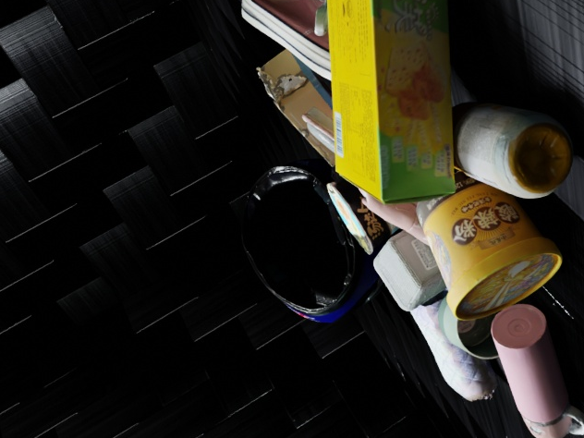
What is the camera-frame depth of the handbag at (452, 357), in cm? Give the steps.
Opposite edges: (414, 308), (487, 398)
Physical size parallel to the image plane ≈ 19.0 cm
Size in the image = √((487 − 414)² + (398 − 308)²) = 116 px
Focal length ≈ 850 px
Distance = focal length × physical size ÷ size in the image = 850 × 19.0 ÷ 116 = 139.2 cm
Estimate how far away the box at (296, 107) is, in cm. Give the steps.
Opposite edges: (261, 65), (334, 164)
Physical size parallel to the image plane ≈ 15.9 cm
Size in the image = √((334 − 261)² + (164 − 65)²) = 123 px
Distance = focal length × physical size ÷ size in the image = 850 × 15.9 ÷ 123 = 109.9 cm
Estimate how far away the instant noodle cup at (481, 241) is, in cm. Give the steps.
Opposite edges: (458, 183), (515, 303)
Physical size parallel to the image plane ≈ 13.1 cm
Size in the image = √((515 − 458)² + (303 − 183)²) = 133 px
Distance = focal length × physical size ÷ size in the image = 850 × 13.1 ÷ 133 = 83.7 cm
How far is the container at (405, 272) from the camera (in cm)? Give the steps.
Opposite edges: (390, 237), (432, 302)
Physical size parallel to the image plane ≈ 10.3 cm
Size in the image = √((432 − 390)² + (302 − 237)²) = 77 px
Distance = focal length × physical size ÷ size in the image = 850 × 10.3 ÷ 77 = 113.7 cm
